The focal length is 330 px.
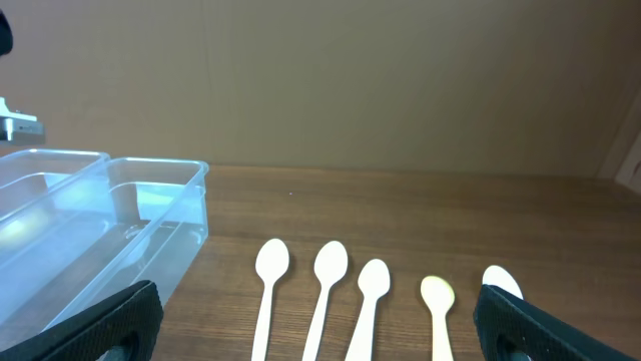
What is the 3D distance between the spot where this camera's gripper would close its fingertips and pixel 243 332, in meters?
0.240

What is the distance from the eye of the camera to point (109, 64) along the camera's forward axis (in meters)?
0.565

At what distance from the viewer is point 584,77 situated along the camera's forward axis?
54.7cm

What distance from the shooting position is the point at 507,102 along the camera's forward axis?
0.571 m

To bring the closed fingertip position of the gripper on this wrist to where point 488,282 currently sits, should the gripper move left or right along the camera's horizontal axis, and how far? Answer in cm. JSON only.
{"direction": "right", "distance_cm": 18.4}

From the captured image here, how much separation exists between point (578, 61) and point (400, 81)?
0.294 m

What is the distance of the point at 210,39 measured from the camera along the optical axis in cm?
54.1

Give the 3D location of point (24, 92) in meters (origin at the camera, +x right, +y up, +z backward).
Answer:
(-0.541, 0.159, -0.595)

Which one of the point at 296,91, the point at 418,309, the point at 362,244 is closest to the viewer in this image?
the point at 418,309

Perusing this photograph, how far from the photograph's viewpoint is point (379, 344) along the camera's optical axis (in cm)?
29.1

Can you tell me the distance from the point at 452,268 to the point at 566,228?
220mm

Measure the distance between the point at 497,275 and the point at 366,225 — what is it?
0.568 feet

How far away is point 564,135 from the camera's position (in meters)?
0.595

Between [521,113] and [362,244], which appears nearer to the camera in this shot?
[362,244]

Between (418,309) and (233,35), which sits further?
(233,35)

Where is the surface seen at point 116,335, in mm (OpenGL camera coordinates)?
(-47, -36, -75)

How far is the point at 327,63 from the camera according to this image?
0.552 metres

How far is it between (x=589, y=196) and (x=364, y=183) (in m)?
0.391

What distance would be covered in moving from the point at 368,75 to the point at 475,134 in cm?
23.0

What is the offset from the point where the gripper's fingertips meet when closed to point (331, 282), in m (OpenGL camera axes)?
(0.015, -0.076, -0.254)

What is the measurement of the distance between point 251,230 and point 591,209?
53.8cm

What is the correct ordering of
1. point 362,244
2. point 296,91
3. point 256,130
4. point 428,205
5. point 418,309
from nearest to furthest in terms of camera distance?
point 418,309
point 362,244
point 428,205
point 296,91
point 256,130

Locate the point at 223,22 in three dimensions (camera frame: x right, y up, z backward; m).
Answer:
(-0.153, 0.255, -0.528)

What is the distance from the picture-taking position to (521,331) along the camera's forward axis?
75 millimetres

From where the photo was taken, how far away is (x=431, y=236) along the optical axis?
441mm

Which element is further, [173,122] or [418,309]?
[173,122]

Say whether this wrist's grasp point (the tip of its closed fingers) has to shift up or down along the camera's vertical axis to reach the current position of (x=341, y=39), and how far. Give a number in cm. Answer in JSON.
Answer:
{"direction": "up", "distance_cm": 26.4}
